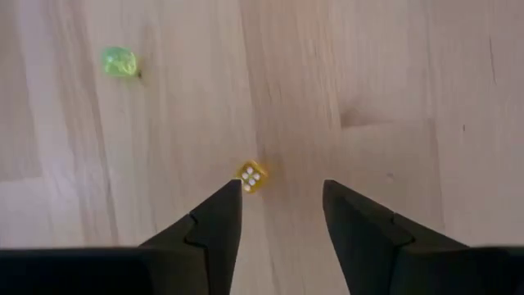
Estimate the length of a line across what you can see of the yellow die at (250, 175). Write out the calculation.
Actual size ~ 1.6 cm
Endpoints: (240, 167), (261, 185)
Size in the image = sqrt((261 - 240)**2 + (185 - 167)**2) = 28 px
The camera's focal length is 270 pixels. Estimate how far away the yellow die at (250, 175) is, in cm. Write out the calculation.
Distance from the camera = focal length * actual size / size in the image = 270 * 1.6 / 28 = 15.4 cm
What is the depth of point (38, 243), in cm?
17.4
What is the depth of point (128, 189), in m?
0.16
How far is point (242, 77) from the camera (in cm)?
14.8
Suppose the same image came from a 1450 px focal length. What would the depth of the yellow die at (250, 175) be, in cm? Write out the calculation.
Distance from the camera = focal length * actual size / size in the image = 1450 * 1.6 / 28 = 82.9 cm
